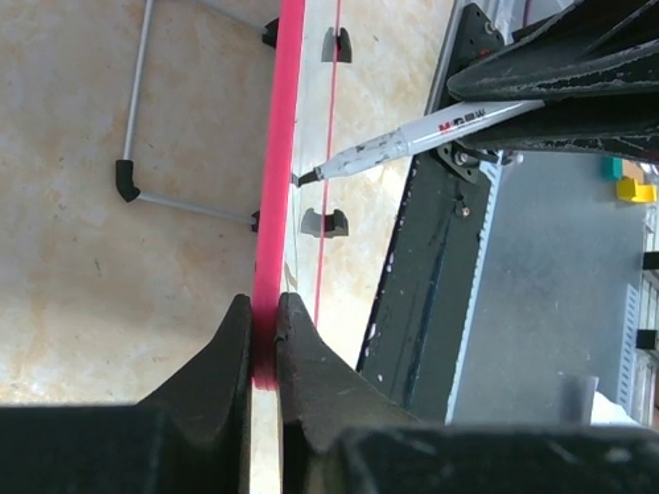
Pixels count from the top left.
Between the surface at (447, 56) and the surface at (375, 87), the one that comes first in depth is the surface at (375, 87).
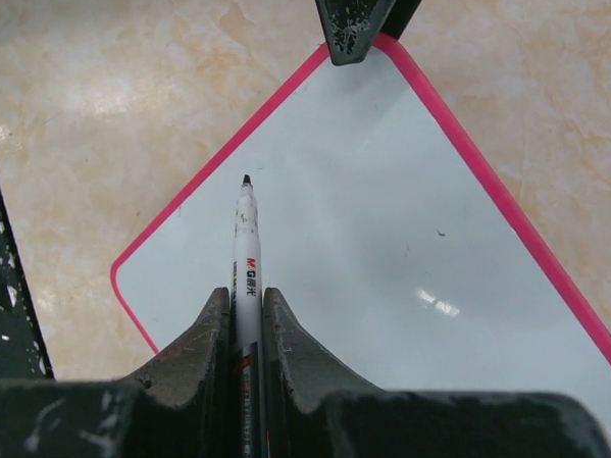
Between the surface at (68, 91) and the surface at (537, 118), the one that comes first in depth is the surface at (68, 91).
